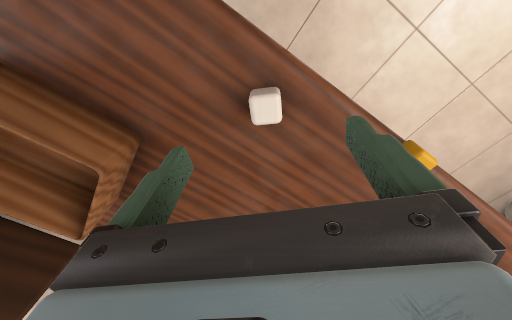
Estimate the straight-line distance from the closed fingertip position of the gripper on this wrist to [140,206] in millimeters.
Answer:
84

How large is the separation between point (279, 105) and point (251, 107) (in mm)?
28

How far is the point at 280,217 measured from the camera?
0.06 m

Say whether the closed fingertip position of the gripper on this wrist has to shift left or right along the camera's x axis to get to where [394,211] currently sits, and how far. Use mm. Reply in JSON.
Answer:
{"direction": "right", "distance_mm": 32}

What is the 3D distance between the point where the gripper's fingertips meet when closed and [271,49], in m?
0.12

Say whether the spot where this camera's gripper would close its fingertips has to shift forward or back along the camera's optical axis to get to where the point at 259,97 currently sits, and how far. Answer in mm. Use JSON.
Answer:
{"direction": "forward", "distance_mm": 64}

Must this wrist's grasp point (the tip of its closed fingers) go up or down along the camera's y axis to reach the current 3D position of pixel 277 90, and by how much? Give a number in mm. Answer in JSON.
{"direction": "up", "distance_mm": 61}

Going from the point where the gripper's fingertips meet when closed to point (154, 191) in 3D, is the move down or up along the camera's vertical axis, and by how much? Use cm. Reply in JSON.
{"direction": "down", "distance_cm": 2.7}

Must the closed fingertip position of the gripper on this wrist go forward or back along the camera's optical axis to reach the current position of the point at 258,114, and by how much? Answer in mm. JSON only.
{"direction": "forward", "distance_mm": 72}

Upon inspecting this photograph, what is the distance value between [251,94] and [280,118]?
0.127ft

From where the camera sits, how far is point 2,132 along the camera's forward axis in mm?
285

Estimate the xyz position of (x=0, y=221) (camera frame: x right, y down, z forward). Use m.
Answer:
(-0.301, 0.072, 0.256)

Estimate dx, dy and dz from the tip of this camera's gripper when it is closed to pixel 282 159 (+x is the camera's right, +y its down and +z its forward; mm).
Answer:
(30, 10, 139)

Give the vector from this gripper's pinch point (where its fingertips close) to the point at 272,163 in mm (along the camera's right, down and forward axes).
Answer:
(17, 16, 144)

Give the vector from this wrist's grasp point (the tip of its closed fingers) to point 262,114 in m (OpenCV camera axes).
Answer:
(0.002, -0.036, 0.071)

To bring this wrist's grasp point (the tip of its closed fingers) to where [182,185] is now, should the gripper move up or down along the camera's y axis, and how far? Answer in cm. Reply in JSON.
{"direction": "down", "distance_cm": 2.7}

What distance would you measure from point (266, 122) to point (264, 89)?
35mm

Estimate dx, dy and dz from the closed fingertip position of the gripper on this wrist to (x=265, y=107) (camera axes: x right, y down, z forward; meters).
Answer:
(0.004, -0.042, 0.067)

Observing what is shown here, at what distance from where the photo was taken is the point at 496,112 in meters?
1.01

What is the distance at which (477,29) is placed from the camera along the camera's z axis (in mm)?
844
